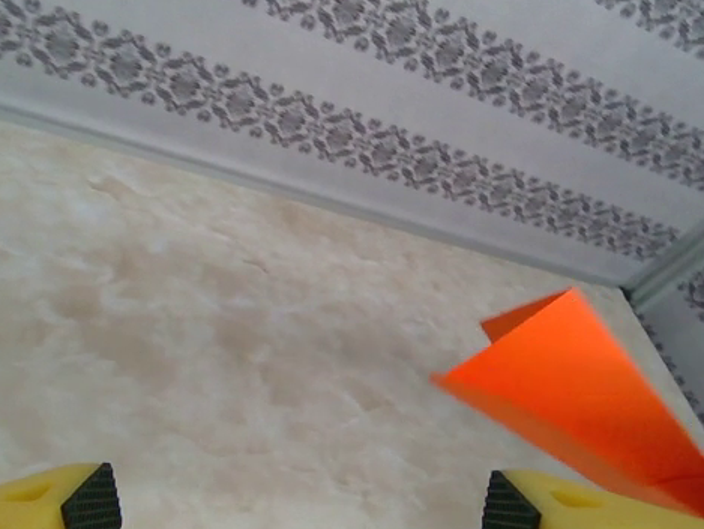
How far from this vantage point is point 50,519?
2.68 inches

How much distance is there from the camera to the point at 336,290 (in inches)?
23.79

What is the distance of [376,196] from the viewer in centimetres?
73.8

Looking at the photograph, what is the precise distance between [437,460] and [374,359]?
10.7 centimetres

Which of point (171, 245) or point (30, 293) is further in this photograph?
point (171, 245)

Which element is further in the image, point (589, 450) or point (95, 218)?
point (95, 218)

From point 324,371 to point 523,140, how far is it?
0.392m

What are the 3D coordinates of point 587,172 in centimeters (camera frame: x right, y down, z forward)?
(30.0, -11.8, 78.8)

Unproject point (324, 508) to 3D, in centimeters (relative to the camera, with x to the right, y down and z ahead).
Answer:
(-2.0, 18.1, 43.3)

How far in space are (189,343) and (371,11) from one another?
1.177 ft

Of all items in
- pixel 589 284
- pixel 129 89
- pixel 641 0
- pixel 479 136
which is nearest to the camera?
pixel 129 89

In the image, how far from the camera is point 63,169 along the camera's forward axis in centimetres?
53.0

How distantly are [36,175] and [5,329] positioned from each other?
0.172 m

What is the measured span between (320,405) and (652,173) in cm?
57.6

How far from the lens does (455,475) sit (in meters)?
0.518

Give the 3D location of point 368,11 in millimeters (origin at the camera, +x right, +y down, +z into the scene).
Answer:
(15, -244, 577)

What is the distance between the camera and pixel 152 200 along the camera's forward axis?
1.835 ft

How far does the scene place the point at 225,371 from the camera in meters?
0.471

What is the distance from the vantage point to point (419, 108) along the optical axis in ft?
2.198

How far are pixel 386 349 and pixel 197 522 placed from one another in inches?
10.22

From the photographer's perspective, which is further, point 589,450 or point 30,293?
point 30,293

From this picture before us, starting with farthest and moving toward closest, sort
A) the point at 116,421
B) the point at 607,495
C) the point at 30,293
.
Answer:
the point at 30,293 > the point at 116,421 > the point at 607,495

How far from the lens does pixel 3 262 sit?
43.5cm
